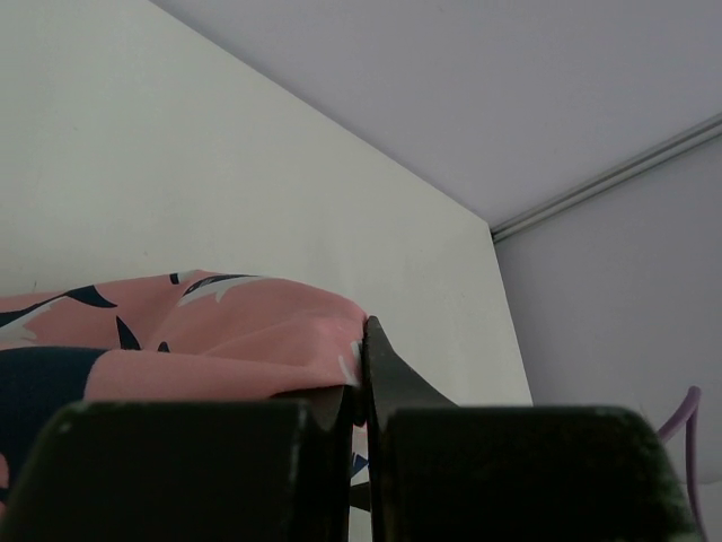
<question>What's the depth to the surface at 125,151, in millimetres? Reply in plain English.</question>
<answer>I'd estimate 405 millimeters.</answer>
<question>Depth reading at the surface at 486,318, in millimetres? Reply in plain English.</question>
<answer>Its depth is about 803 millimeters.</answer>
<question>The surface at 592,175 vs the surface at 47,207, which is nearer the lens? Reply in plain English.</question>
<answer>The surface at 47,207.</answer>
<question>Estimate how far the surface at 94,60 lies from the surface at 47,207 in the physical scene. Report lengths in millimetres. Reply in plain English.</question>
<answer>~171 millimeters</answer>
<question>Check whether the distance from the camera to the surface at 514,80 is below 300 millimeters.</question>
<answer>no</answer>
